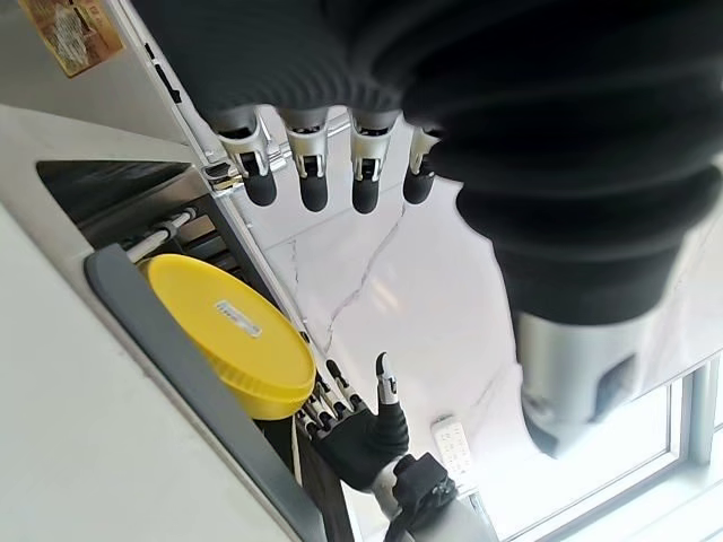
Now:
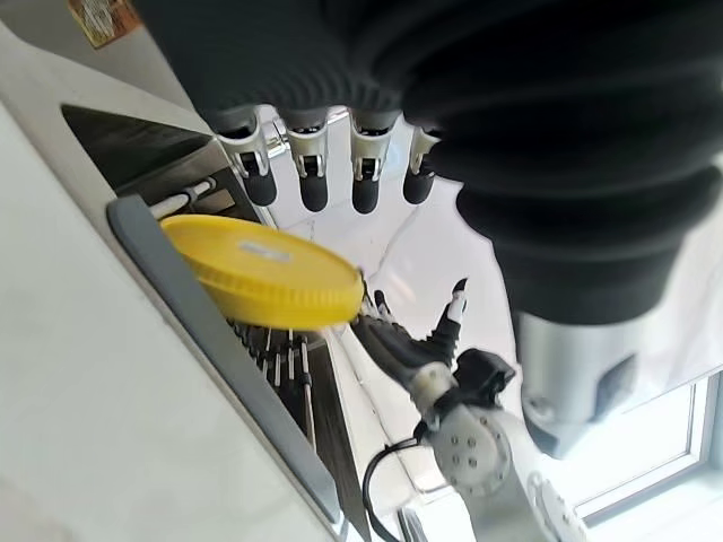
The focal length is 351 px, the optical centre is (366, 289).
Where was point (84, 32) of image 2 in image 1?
[57, 60]
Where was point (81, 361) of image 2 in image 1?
[63, 435]
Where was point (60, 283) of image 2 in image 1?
[40, 355]
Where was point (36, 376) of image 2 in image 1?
[19, 457]
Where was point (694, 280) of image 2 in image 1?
hidden
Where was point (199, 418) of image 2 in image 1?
[183, 472]
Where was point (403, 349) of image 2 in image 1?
moved
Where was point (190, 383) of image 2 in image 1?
[173, 436]
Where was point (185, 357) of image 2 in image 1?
[168, 408]
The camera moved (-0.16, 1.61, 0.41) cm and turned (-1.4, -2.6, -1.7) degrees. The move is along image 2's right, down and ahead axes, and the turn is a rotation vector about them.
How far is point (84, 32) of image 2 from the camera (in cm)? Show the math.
Match in image 1: (57, 60)
Lens distortion: small
With the camera's turn undone = (57, 60) rotated by (1.4, 2.6, 1.7) degrees = (86, 48)
Shift in y = 48 - 32 = 16 px
Pixels from centre = 48 - 289 = -241 px
Depth = (focal length * move down - pixels from centre * move ahead) / shift = (351 * 1.61 - (-241) * 0.41) / 16 = (565.11 - (-98.81)) / 16 = 663.92 / 16 = 41.5 cm
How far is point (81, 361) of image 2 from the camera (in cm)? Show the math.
Match in image 1: (63, 435)
Lens distortion: small
With the camera's turn undone = (63, 435) rotated by (1.4, 2.6, 1.7) degrees = (89, 412)
Shift in y = 412 - 361 = 51 px
Pixels from centre = 412 - 289 = 123 px
Depth = (focal length * move down - pixels from centre * move ahead) / shift = (351 * 1.61 - 123 * 0.41) / 51 = (565.11 - 50.43) / 51 = 514.68 / 51 = 10.1 cm
